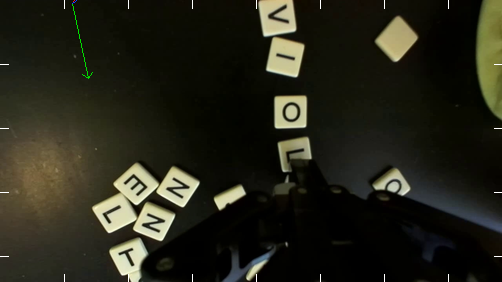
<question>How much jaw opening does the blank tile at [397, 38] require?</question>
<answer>0.8 inches</answer>
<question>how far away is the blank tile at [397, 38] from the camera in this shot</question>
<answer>6.5 inches</answer>
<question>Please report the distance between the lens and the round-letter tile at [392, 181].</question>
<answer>7.1 inches</answer>
